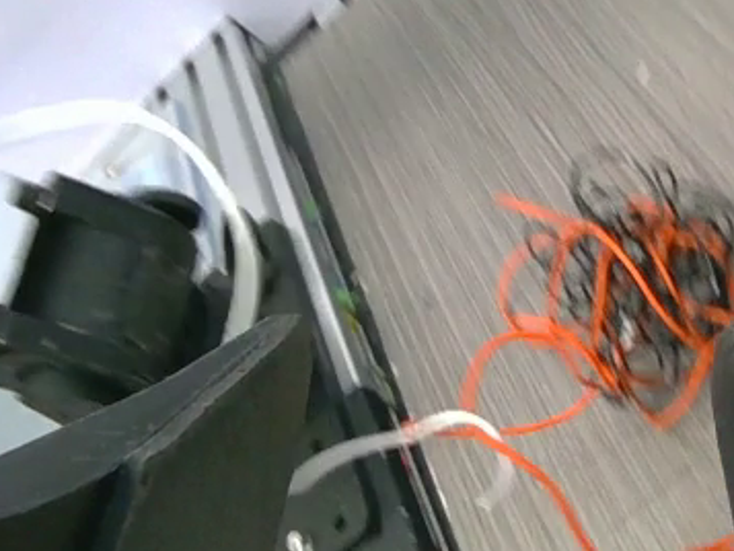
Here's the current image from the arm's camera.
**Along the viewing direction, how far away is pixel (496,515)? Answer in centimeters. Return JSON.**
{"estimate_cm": 33.9}

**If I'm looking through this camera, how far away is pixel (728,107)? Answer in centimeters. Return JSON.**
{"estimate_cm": 33.4}

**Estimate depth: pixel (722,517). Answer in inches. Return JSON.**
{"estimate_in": 10.9}

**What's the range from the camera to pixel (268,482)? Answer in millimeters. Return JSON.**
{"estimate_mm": 135}

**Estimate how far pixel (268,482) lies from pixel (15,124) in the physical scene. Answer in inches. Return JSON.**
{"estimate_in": 23.6}

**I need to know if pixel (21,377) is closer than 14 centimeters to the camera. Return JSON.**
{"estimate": false}

